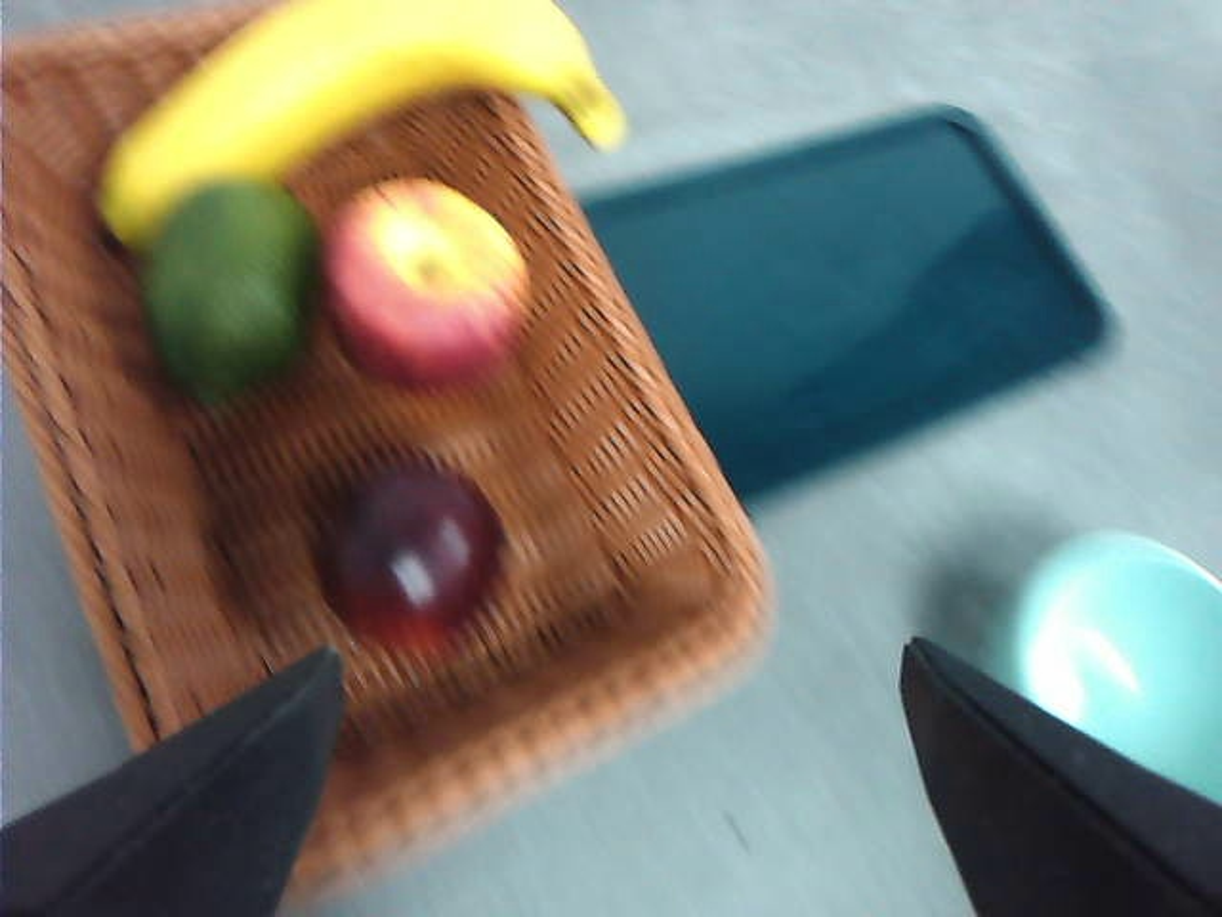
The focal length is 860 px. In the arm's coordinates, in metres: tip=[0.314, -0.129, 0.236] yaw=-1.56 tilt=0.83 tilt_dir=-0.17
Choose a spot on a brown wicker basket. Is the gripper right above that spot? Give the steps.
Brown wicker basket: at (575, 440)
Where the gripper would land: (531, 783)
Offset right in the image ≈ 0.015 m
Offset up in the image ≈ 0.131 m
Image right, in the arm's axes = (cos(yaw), sin(yaw)) = (cos(-1.56), sin(-1.56)) = (0.011, -1.000)
Image up, in the arm's axes = (-sin(yaw), cos(yaw)) = (1.000, 0.011)
Move = offset right × image right + offset up × image up = 0.015 × (0.011, -1.000) + 0.131 × (1.000, 0.011) = (0.131, -0.014) m
Target = tip + move = (0.314, -0.129) + (0.131, -0.014) = (0.445, -0.143) m
Distance to move = √(0.131² + (-0.014)²) = 0.132 m
Lined up (within 0.02 m)? 0.132 ≥ 0.02, so no
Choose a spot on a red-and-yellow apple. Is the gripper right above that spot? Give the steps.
Red-and-yellow apple: at (424, 277)
Where the gripper would land: (531, 783)
Offset right in the image ≈ -0.044 m
Offset up in the image ≈ 0.157 m
Image right, in the arm's axes = (cos(yaw), sin(yaw)) = (cos(-1.56), sin(-1.56)) = (0.011, -1.000)
Image up, in the arm's axes = (-sin(yaw), cos(yaw)) = (1.000, 0.011)
Move = offset right × image right + offset up × image up = -0.044 × (0.011, -1.000) + 0.157 × (1.000, 0.011) = (0.157, 0.046) m
Target = tip + move = (0.314, -0.129) + (0.157, 0.046) = (0.471, -0.083) m
Distance to move = √(0.157² + 0.046²) = 0.164 m
Lined up (within 0.02 m)? 0.164 ≥ 0.02, so no
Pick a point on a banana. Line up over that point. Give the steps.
Banana: at (327, 79)
Where the gripper would land: (531, 783)
Offset right in the image ≈ -0.085 m
Offset up in the image ≈ 0.236 m
Image right, in the arm's axes = (cos(yaw), sin(yaw)) = (cos(-1.56), sin(-1.56)) = (0.011, -1.000)
Image up, in the arm's axes = (-sin(yaw), cos(yaw)) = (1.000, 0.011)
Move = offset right × image right + offset up × image up = -0.085 × (0.011, -1.000) + 0.236 × (1.000, 0.011) = (0.235, 0.088) m
Target = tip + move = (0.314, -0.129) + (0.235, 0.088) = (0.549, -0.041) m
Distance to move = √(0.235² + 0.088²) = 0.251 m
Already lined up (within 0.02 m)? 0.251 ≥ 0.02, so no
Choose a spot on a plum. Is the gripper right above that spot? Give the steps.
Plum: at (411, 558)
Where the gripper would land: (531, 783)
Offset right in the image ≈ -0.040 m
Offset up in the image ≈ 0.062 m
Image right, in the arm's axes = (cos(yaw), sin(yaw)) = (cos(-1.56), sin(-1.56)) = (0.011, -1.000)
Image up, in the arm's axes = (-sin(yaw), cos(yaw)) = (1.000, 0.011)
Move = offset right × image right + offset up × image up = -0.040 × (0.011, -1.000) + 0.062 × (1.000, 0.011) = (0.062, 0.041) m
Target = tip + move = (0.314, -0.129) + (0.062, 0.041) = (0.376, -0.088) m
Distance to move = √(0.062² + 0.041²) = 0.074 m
Lined up (within 0.02 m)? 0.074 ≥ 0.02, so no
